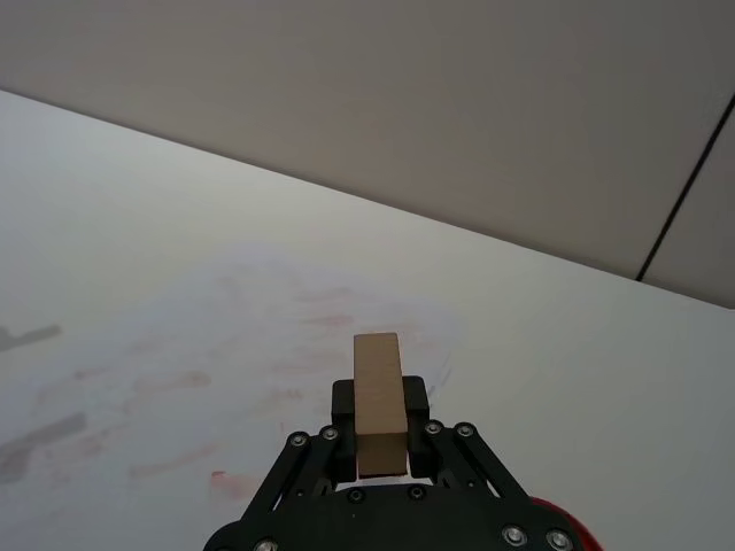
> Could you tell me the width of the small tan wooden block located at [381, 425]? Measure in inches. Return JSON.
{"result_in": 0.7}
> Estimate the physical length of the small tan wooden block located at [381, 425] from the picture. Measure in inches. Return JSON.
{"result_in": 2.0}
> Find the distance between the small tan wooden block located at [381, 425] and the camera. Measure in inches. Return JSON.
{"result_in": 6.1}
